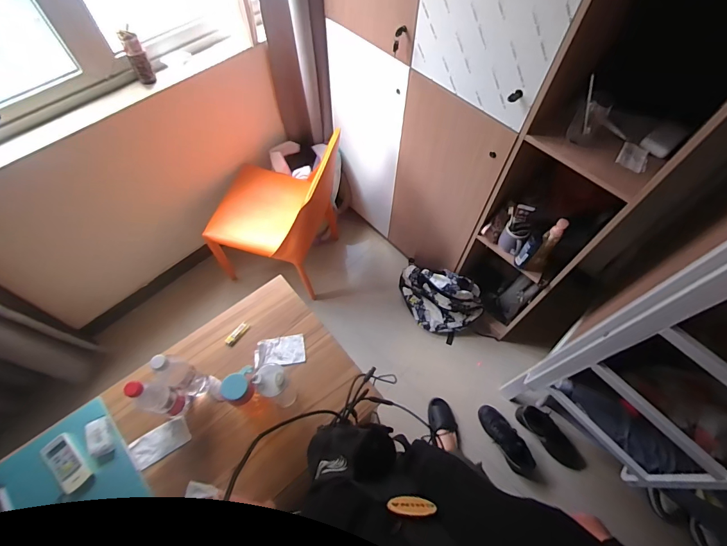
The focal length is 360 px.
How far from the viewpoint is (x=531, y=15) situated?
849 mm

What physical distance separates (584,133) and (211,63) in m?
1.43

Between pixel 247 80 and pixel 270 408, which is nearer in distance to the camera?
pixel 270 408

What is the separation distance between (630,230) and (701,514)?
3.806 feet

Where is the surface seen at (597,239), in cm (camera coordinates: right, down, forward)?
(69.5, -9.9, 108.2)

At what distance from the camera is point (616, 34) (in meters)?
0.96

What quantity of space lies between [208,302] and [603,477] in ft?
6.92

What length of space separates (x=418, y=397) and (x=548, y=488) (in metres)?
0.66

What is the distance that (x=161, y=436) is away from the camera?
2.983ft

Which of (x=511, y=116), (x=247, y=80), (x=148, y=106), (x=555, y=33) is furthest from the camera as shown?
(x=247, y=80)

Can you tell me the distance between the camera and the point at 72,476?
32.39 inches

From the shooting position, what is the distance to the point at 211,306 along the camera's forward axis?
211.6cm

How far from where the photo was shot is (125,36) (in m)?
1.21

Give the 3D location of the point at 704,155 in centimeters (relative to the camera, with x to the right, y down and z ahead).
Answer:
(120.5, -41.6, 128.8)

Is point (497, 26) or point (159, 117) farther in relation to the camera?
point (159, 117)

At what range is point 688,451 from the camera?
910 millimetres

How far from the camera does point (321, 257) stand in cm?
221.4

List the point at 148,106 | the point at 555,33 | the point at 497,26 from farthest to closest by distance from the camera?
the point at 148,106, the point at 497,26, the point at 555,33

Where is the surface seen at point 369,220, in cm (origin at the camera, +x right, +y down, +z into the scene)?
(3.8, -30.5, 212.9)

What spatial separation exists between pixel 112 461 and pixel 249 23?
1539mm

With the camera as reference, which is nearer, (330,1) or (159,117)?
(330,1)

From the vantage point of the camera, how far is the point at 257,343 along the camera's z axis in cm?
102.2

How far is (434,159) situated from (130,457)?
1.33m
